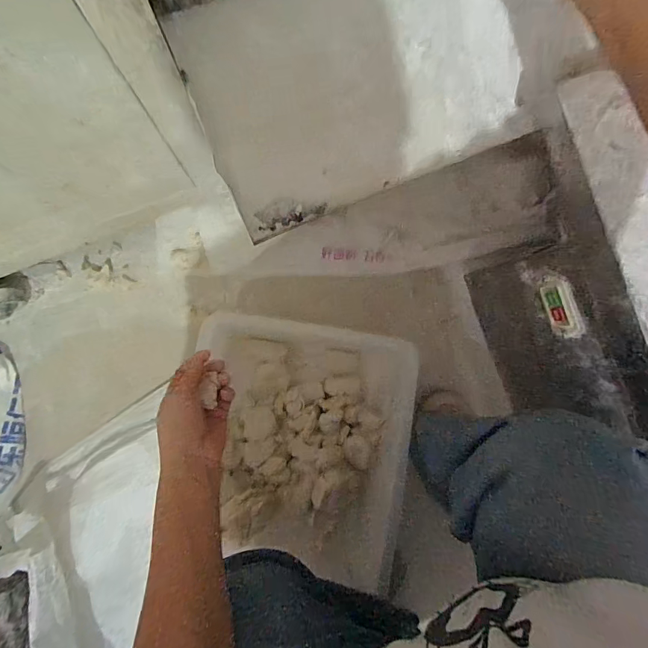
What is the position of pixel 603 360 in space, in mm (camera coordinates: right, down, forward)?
(332, 43, 479)

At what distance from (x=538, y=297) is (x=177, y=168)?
1.648 ft

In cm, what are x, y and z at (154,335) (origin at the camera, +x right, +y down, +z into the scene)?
(-29.7, 2.1, 70.5)

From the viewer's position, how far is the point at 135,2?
0.876 feet

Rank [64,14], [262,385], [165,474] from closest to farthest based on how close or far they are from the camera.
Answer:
1. [64,14]
2. [165,474]
3. [262,385]

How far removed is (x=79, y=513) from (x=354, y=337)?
0.53 meters

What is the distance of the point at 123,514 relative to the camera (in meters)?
0.68

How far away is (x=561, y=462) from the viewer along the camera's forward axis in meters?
0.41

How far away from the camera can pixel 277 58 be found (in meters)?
0.39

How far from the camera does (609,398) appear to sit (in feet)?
1.60

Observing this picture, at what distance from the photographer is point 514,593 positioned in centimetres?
28.0

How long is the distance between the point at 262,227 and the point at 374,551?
19.92 inches

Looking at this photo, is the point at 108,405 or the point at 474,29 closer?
the point at 474,29

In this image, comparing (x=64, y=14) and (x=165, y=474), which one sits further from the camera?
(x=165, y=474)

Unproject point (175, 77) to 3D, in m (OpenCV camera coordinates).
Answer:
(-0.129, -0.214, 0.350)

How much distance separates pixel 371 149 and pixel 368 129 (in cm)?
2.1

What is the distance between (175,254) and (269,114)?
0.35 m

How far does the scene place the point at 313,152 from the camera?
0.43m

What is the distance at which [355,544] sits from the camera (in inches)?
24.59

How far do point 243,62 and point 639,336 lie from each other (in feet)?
1.54

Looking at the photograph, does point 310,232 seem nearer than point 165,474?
No

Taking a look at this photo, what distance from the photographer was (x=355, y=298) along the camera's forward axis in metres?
0.74

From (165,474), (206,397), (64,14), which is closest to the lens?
(64,14)
